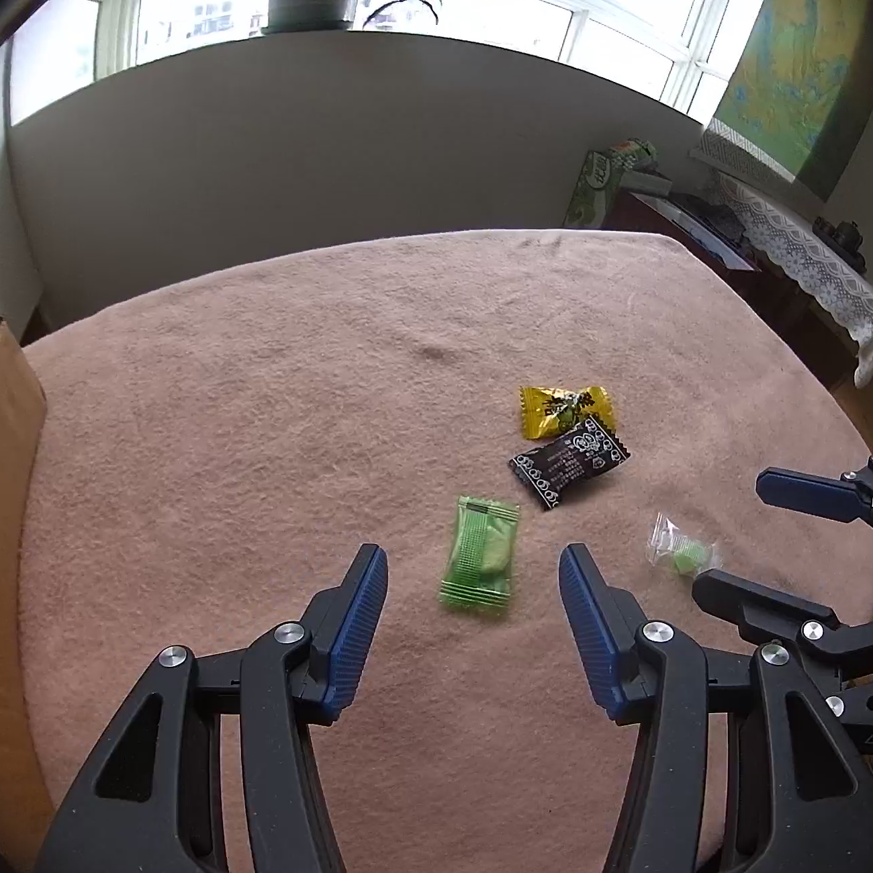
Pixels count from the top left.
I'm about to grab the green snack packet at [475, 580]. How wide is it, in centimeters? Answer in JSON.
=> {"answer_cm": 2.3}
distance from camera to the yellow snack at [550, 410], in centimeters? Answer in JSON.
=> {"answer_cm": 19.8}
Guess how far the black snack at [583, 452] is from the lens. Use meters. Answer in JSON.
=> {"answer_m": 0.180}
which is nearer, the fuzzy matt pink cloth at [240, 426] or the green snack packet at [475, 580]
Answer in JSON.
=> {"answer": "green snack packet"}
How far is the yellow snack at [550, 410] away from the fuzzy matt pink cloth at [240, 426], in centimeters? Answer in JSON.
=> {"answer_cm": 14.6}
